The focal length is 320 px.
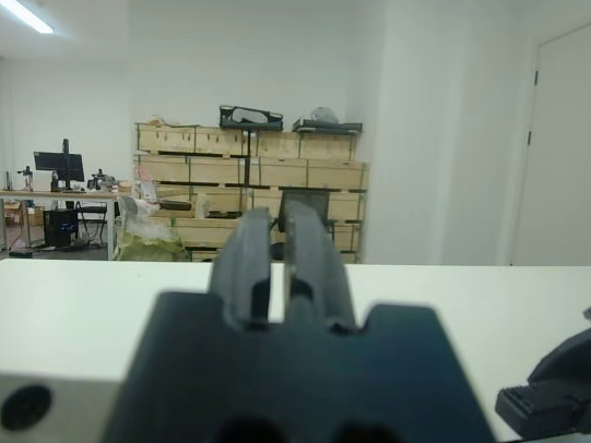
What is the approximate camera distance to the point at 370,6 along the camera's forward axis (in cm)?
262.8

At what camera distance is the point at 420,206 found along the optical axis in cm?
260.7

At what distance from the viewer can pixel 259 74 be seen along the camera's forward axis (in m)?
2.891

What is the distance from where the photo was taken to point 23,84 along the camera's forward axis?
13.317ft

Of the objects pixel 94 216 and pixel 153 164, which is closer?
pixel 153 164

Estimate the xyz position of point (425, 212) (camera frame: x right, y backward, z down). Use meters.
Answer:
(1.019, -2.617, -0.070)

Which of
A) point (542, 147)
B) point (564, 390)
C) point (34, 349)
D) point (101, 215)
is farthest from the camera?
point (101, 215)

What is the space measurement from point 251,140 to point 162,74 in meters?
0.953

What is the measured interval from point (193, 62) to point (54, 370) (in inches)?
118.13

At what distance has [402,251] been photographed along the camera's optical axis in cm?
263.9

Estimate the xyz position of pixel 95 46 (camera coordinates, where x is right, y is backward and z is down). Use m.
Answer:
(-2.404, -3.823, -2.112)

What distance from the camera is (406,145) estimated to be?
2.533 m

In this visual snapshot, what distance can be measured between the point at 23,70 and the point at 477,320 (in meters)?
5.649

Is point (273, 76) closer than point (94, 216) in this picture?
Yes

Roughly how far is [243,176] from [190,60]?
3.617 ft

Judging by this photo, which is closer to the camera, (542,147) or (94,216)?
(542,147)

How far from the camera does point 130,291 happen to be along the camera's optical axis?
499mm

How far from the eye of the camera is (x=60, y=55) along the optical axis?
398.5cm

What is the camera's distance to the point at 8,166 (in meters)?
4.036

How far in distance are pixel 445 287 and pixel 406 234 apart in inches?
82.52

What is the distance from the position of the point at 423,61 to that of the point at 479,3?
56.2cm

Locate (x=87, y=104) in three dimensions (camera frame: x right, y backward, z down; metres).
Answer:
(-2.694, -4.097, -1.528)

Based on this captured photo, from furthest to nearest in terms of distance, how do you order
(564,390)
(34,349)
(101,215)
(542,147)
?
(101,215)
(542,147)
(34,349)
(564,390)
